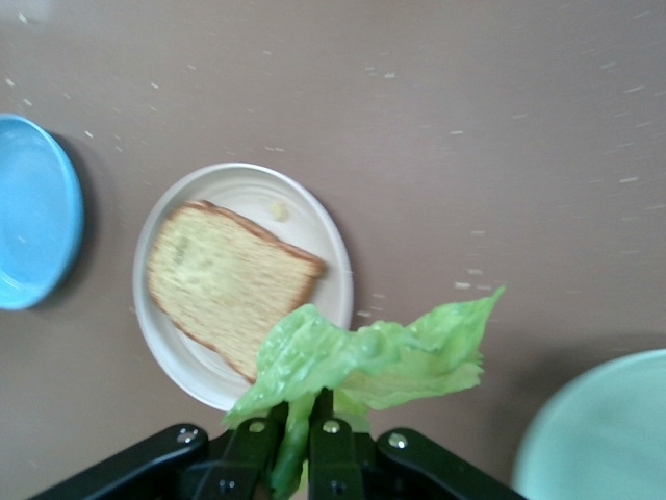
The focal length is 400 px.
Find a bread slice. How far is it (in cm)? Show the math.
Position in the image: (225, 280)
Edge pixels: (187, 334), (259, 225)
Size in pixels = sqrt((259 - 187)^2 + (334 - 225)^2) = 131 px
Physical size ≈ 11.3 cm
Distance from the camera = focal length * physical size / size in pixels = 400 * 11.3 / 131 = 34.5 cm
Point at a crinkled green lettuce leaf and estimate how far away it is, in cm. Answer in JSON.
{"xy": [382, 365], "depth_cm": 15.0}
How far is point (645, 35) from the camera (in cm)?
24.3
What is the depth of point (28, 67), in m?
0.440
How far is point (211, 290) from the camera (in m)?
0.331
